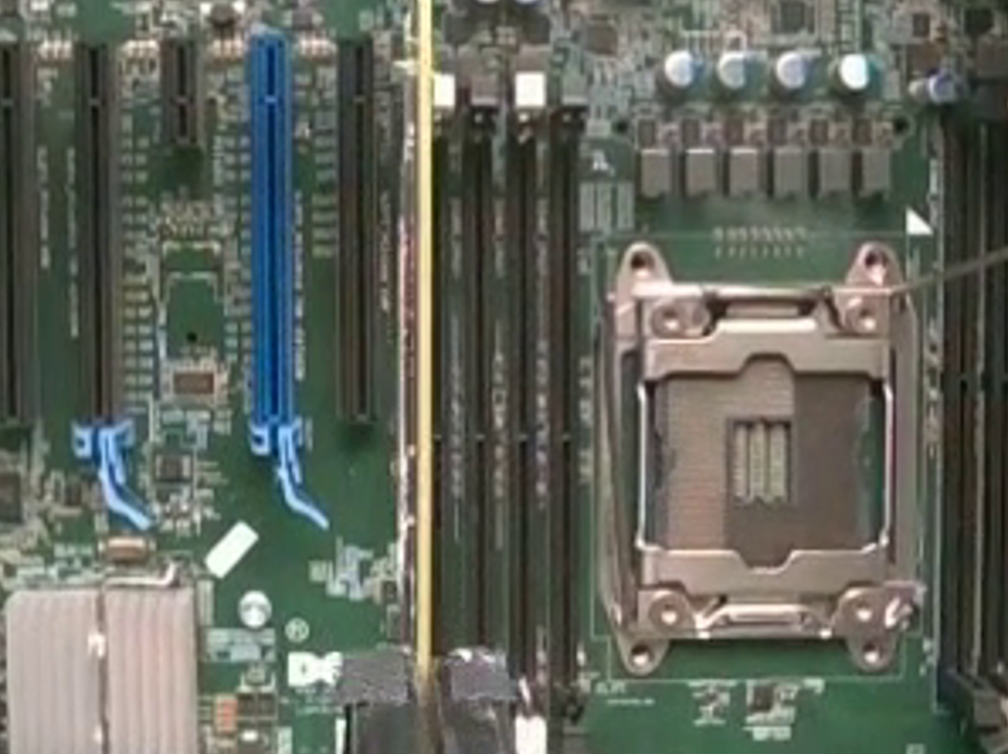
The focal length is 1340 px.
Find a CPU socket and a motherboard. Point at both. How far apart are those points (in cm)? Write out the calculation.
CPU socket: at (758, 409), depth ≈ 31.6 cm
Motherboard: at (599, 286), depth ≈ 31.8 cm
Offset across the image ≈ 4.7 cm
Depth offset = 31.8 - 31.6 = 0.2 cm
Straight-line distance = √(offset across the image² + depth offset²) = √(4.7² + 0.2²) = 4.7 cm
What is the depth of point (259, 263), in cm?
31.0
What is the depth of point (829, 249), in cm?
31.8
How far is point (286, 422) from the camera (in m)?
0.310
